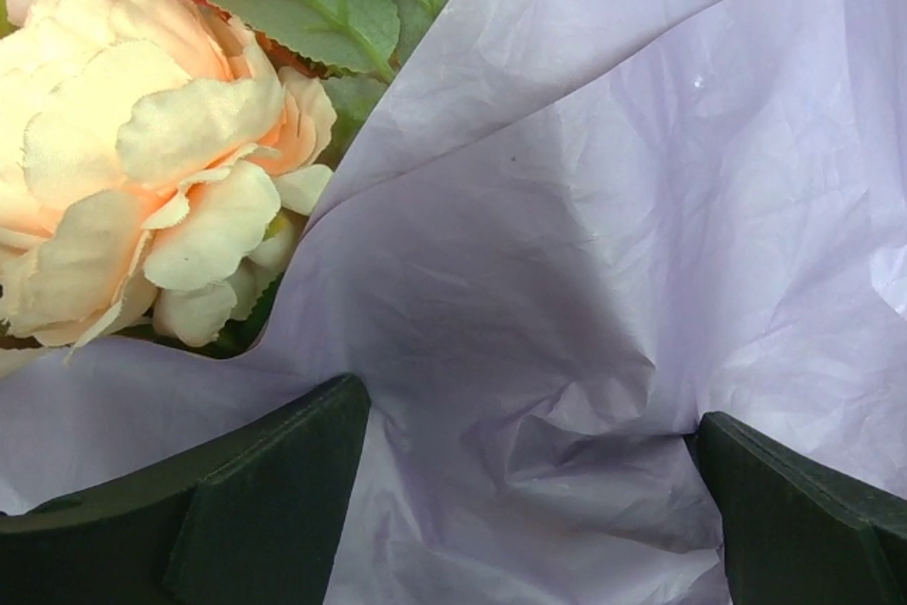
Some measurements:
Which half of the photo would a careless crop have to discard to lose the peach bloom at <138, 139>, right or left?
Options: left | right
left

With col = 1 - int(2 * x / width), which index would the peach bloom at <138, 139> get, column 1 or column 0?
Options: column 1 | column 0
column 1

